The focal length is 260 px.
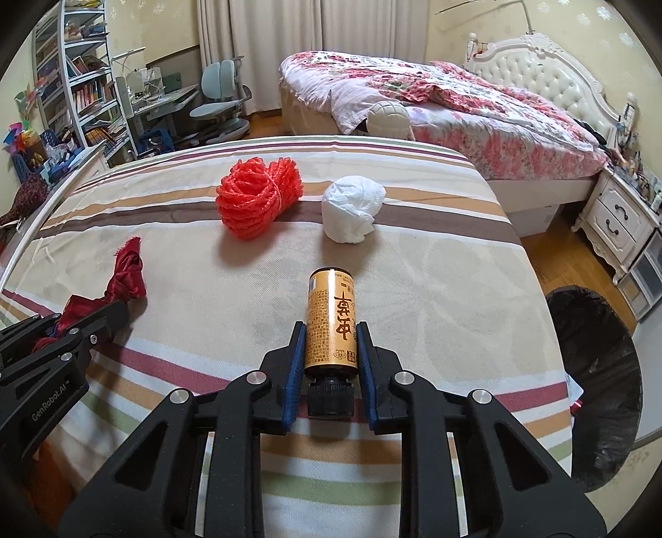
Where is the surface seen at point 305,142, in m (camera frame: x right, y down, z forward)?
(-0.034, -0.161, 0.299)

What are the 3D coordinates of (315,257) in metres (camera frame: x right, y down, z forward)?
(-0.010, -0.007, 0.166)

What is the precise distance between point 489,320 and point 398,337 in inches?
2.42

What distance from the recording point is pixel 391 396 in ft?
0.231

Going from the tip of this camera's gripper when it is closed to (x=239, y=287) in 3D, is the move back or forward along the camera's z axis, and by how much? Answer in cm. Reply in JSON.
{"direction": "forward", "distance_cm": 2.1}

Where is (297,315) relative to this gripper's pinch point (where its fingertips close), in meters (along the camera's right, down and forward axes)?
(-0.020, -0.010, 0.009)

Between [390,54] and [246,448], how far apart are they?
10.438ft

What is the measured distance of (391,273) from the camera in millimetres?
156

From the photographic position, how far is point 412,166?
0.252m

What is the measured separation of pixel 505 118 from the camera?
0.560m

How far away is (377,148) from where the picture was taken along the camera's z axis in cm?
28.2

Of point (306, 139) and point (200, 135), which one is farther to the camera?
point (200, 135)

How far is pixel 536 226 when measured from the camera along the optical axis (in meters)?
1.032

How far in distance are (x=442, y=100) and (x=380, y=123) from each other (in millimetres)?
248

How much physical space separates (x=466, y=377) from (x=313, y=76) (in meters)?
1.116

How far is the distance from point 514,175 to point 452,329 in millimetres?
856

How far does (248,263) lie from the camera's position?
16.3 centimetres

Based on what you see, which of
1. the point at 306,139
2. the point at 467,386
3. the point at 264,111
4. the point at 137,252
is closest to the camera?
the point at 467,386

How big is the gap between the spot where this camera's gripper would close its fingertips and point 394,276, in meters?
0.055

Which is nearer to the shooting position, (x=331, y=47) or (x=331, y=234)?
(x=331, y=234)

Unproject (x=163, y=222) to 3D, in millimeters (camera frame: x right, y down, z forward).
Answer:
(-158, -42, 200)

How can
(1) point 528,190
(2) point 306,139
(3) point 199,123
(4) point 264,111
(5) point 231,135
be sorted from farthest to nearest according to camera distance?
1. (4) point 264,111
2. (3) point 199,123
3. (5) point 231,135
4. (1) point 528,190
5. (2) point 306,139

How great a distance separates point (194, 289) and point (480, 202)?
0.257 m

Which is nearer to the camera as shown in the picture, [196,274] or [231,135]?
[196,274]

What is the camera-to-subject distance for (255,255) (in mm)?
168

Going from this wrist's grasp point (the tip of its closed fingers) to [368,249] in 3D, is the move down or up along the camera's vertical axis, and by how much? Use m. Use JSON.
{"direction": "up", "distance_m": 0.049}

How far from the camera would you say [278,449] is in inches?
3.57
